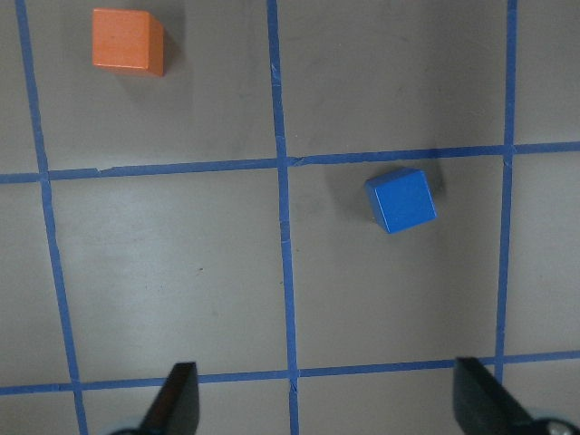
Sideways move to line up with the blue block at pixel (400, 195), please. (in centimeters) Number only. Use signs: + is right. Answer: +8.8
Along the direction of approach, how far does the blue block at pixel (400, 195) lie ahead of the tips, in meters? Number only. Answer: 0.240
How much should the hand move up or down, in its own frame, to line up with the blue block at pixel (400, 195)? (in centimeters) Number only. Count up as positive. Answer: +5.2
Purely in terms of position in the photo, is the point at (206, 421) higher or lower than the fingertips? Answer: lower
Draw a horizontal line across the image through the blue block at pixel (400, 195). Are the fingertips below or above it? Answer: below
